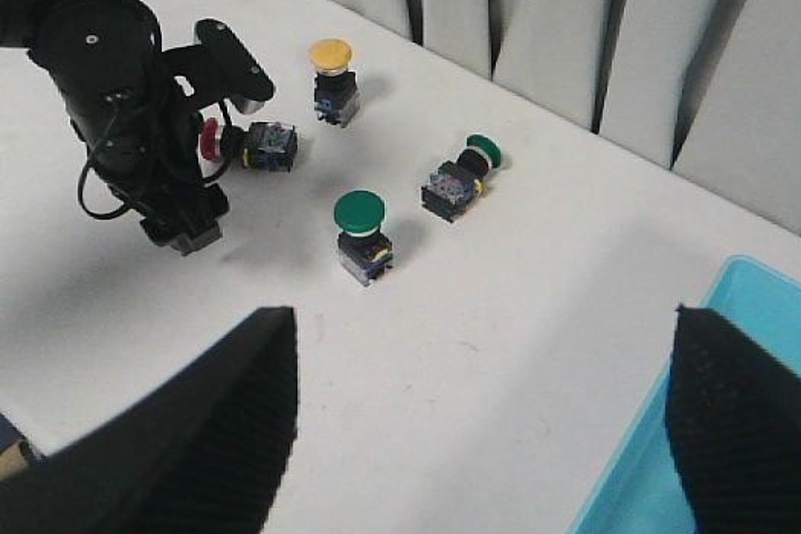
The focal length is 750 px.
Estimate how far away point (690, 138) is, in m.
0.651
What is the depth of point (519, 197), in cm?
67.1
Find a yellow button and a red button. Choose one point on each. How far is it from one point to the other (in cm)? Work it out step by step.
Yellow button: at (331, 61), depth ≈ 66.1 cm
Red button: at (231, 145), depth ≈ 65.8 cm
Difference in the image plane ≈ 11.4 cm
Depth difference = 66.1 - 65.8 = 0.3 cm
Distance = sqrt(difference in the image plane^2 + depth difference^2) = sqrt(11.4^2 + 0.3^2) = 11.4 cm
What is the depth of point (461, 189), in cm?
63.6
